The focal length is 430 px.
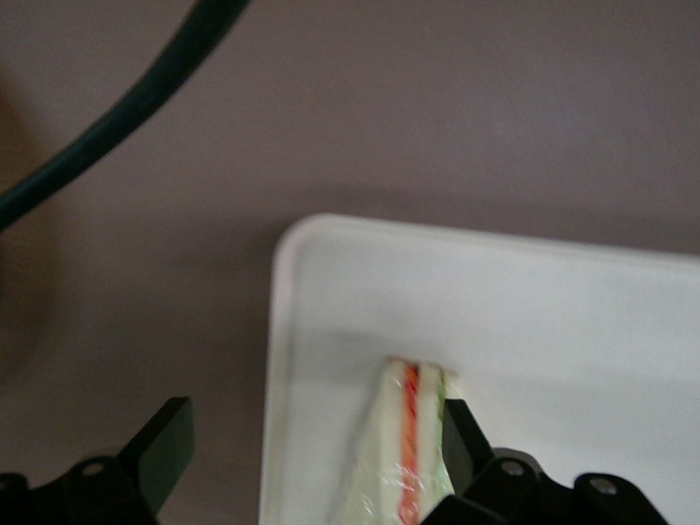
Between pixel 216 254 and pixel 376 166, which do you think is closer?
pixel 376 166

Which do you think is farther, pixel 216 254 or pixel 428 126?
pixel 216 254

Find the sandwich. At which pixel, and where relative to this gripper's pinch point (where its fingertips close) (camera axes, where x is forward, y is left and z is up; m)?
(407,448), offset (0.106, -0.047, -0.063)

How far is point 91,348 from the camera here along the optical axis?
0.306m

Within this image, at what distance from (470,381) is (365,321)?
0.249 ft

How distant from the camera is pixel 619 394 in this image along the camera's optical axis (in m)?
0.254

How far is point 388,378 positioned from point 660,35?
9.43 inches

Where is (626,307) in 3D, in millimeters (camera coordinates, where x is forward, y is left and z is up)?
(244, -158, -23)

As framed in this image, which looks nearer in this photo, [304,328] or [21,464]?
[304,328]

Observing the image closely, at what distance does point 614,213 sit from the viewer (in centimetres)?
23.7

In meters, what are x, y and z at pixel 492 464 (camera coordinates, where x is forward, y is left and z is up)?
(0.106, -0.035, -0.049)

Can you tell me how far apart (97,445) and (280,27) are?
32.5 centimetres

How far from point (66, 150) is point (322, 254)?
0.558 ft

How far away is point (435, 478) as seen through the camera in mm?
269

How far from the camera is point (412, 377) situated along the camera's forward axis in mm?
266

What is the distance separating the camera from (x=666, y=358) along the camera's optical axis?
24.6cm

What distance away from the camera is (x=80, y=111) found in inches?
10.68

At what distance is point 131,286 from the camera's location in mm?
291
